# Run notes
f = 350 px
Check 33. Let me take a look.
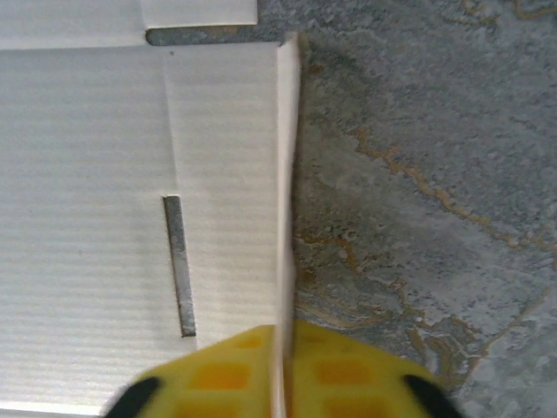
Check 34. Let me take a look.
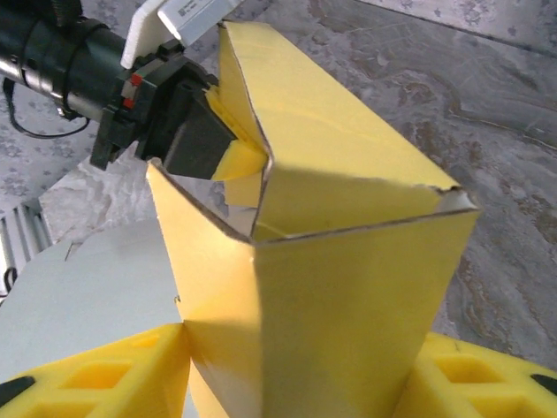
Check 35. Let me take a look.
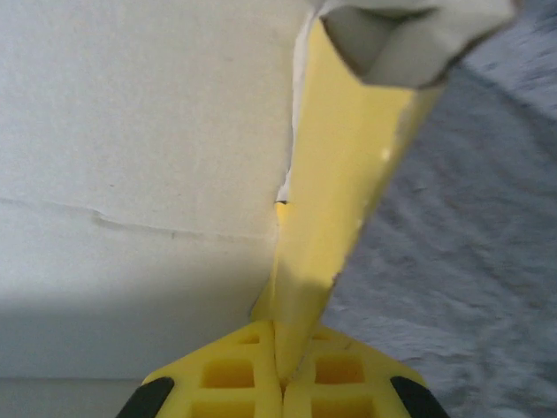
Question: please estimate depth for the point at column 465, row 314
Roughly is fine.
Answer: 0.34m

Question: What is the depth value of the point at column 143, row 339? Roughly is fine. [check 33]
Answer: 0.12m

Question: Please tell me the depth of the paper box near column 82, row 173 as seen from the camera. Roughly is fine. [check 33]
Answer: 0.10m

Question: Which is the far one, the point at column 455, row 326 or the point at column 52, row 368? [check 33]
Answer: the point at column 52, row 368

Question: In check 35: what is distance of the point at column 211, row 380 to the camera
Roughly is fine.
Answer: 0.07m

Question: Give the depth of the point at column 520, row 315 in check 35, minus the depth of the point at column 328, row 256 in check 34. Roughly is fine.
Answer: 0.31m

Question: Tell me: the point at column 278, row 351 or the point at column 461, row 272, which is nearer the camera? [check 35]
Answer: the point at column 278, row 351

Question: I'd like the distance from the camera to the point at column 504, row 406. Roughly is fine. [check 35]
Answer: 0.33m

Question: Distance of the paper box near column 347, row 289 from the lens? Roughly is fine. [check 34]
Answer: 0.05m

